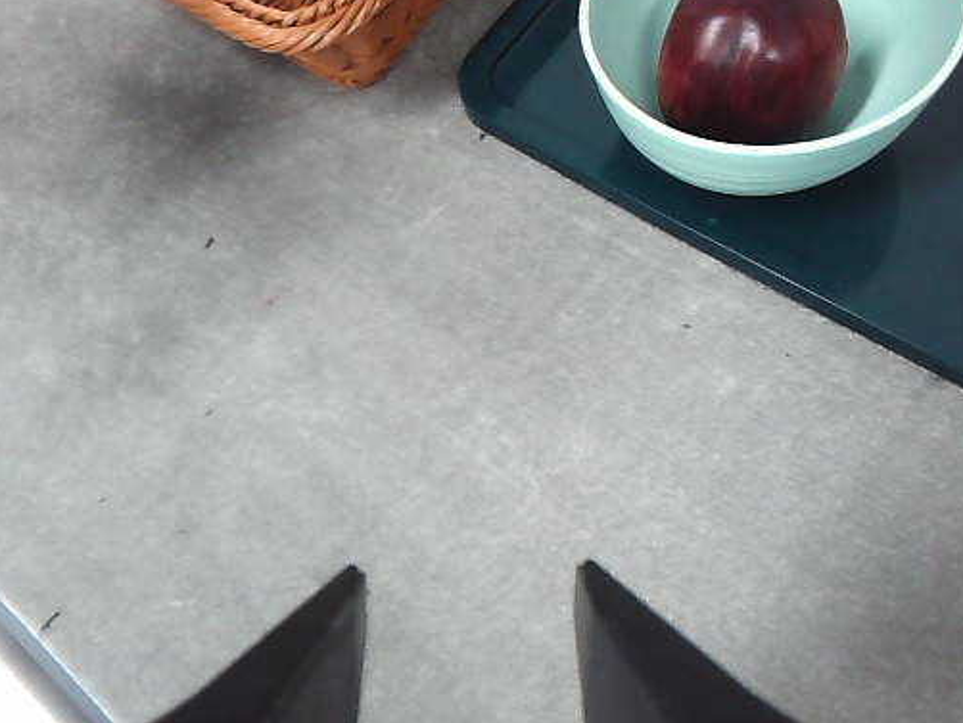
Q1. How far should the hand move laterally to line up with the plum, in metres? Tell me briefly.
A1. 0.090 metres to the right.

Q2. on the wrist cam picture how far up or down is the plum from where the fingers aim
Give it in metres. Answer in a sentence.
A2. You need 0.072 metres up.

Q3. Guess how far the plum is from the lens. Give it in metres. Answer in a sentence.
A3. It's 0.273 metres away.

